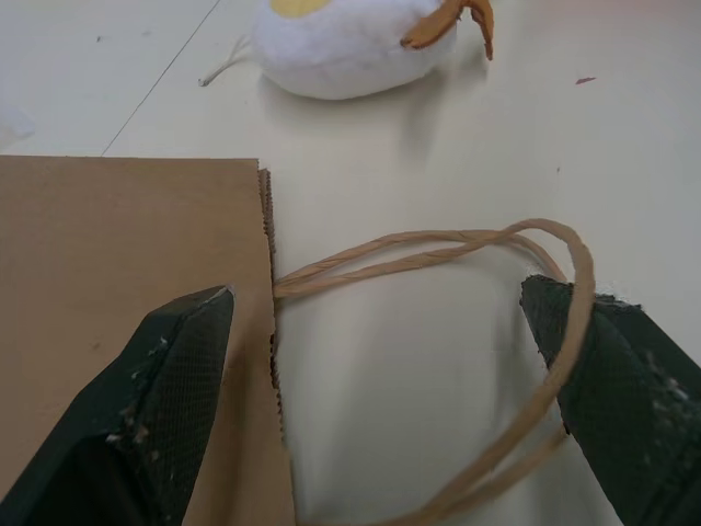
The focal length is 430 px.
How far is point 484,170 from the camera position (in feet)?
0.492

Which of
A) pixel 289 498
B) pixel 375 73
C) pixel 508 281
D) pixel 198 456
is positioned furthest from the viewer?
pixel 375 73

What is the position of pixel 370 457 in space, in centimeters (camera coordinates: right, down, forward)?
(0.5, 4.8, 10.6)

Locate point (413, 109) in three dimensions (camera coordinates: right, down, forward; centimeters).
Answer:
(2.6, -6.4, 17.7)

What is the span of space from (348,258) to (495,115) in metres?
0.082

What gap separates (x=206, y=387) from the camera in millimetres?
82

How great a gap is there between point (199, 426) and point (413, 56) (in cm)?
14.1

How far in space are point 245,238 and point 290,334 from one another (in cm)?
3.5

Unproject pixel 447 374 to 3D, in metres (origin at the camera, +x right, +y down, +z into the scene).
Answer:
(0.026, 0.029, 0.115)

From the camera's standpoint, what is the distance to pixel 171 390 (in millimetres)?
67

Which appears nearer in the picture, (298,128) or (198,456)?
(198,456)

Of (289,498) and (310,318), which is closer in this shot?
(289,498)

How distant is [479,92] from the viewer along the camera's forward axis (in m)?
0.173

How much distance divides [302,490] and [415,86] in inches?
6.23

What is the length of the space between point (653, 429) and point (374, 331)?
7.4 centimetres

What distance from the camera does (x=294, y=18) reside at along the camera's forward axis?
168 millimetres

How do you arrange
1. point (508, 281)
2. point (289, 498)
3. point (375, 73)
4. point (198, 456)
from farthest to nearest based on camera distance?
point (375, 73) → point (508, 281) → point (289, 498) → point (198, 456)

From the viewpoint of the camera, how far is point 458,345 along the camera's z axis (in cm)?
11.8

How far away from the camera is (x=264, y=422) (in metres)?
0.110

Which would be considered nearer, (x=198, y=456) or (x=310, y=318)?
(x=198, y=456)

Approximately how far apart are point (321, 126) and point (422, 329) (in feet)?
0.337

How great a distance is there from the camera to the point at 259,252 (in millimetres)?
138

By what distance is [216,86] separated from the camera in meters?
0.224
